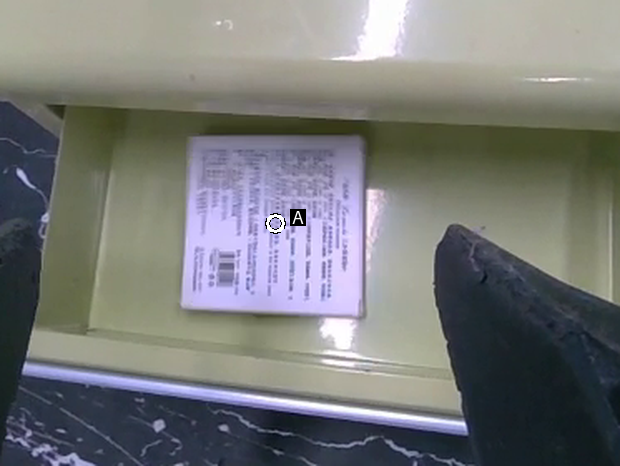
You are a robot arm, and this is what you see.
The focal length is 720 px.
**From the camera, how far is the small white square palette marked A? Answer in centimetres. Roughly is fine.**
31 centimeters

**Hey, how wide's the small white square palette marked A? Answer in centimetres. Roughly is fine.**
8 centimeters

